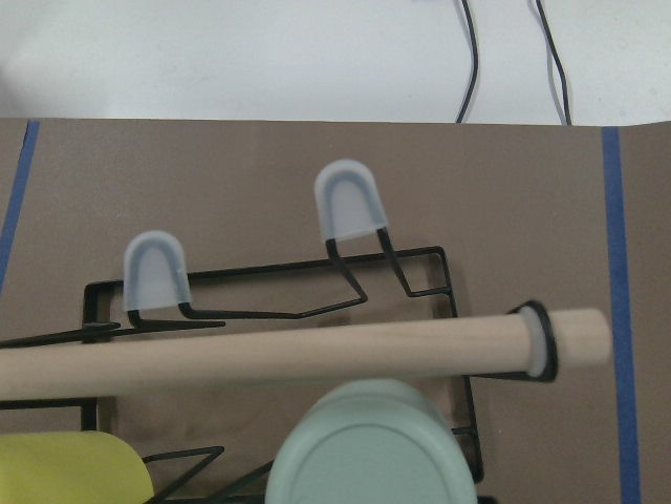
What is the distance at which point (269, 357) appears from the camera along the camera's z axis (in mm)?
121

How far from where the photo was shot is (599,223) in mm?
297

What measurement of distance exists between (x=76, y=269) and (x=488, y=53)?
1.268 feet

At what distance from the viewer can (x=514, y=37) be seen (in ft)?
1.459

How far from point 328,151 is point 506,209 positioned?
0.399 feet

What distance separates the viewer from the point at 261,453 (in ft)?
0.934

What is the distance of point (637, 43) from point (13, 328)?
1.798 ft

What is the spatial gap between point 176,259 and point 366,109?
12.91 inches

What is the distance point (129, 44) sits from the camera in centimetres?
48.5

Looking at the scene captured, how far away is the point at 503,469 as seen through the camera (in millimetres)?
271

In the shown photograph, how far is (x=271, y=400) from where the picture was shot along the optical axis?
0.291 meters

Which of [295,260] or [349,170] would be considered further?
[295,260]

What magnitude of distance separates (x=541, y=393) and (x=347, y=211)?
0.197m

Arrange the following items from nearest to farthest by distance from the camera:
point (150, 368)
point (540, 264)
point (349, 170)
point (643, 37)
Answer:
point (150, 368) → point (349, 170) → point (540, 264) → point (643, 37)

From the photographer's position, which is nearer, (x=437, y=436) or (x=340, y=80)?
(x=437, y=436)

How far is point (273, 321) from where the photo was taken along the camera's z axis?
0.303m

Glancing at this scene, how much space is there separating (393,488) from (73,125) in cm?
34.3

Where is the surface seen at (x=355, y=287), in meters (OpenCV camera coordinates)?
(0.013, 0.020, 0.300)

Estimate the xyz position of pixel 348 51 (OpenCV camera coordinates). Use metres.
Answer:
(0.012, -0.190, 0.458)

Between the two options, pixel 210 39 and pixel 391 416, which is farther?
pixel 210 39

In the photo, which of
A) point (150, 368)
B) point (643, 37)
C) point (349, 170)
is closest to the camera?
point (150, 368)

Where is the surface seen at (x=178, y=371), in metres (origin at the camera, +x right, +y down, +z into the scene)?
(-0.039, 0.029, 0.122)

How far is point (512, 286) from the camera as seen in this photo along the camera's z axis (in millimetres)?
294
